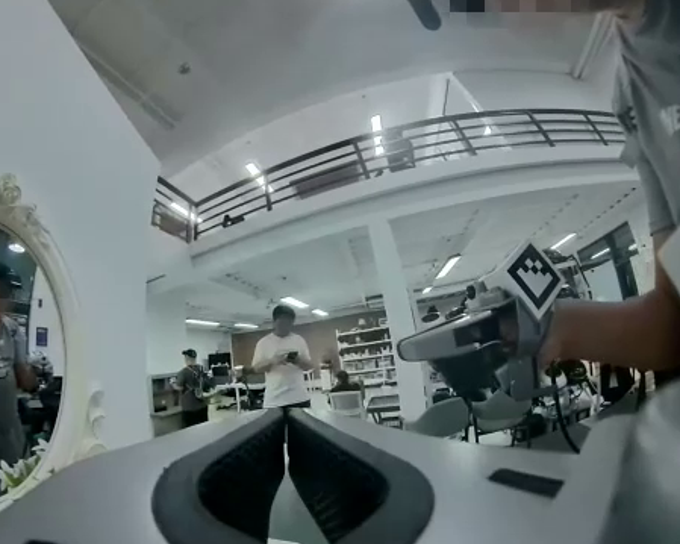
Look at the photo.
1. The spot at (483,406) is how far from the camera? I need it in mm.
1442 millimetres
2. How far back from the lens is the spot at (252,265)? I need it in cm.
296.6 centimetres
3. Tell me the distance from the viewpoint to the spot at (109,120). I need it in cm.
45.8 centimetres
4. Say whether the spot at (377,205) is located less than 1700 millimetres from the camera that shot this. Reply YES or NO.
NO
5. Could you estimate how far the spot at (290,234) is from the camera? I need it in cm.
252.7 centimetres
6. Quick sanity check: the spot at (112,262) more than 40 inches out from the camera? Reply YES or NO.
NO
